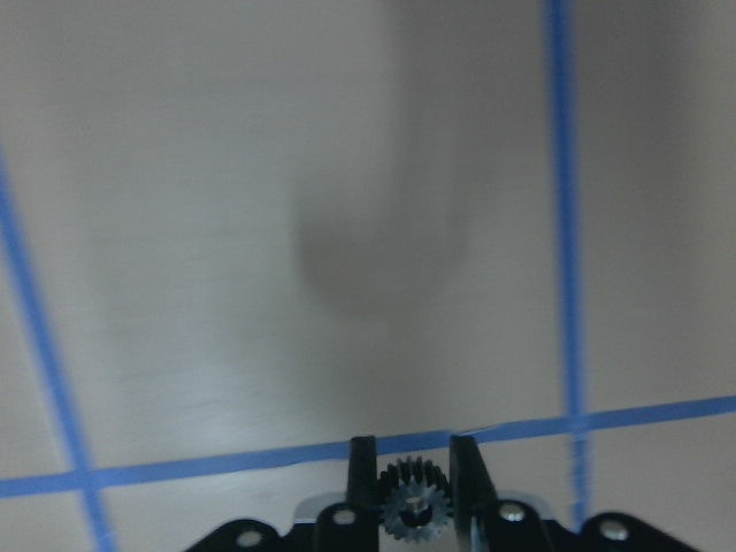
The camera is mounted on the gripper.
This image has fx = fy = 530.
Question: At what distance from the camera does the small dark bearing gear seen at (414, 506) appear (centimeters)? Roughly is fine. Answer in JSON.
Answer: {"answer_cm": 12}

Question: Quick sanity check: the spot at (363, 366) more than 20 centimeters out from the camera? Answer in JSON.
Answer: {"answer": true}

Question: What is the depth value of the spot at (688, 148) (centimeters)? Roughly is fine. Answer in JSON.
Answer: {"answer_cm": 24}

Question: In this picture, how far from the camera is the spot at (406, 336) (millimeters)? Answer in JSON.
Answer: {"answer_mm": 245}

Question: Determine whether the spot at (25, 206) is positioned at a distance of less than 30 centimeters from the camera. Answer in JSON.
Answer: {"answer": true}

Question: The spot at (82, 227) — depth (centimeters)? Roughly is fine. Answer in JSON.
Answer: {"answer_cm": 22}

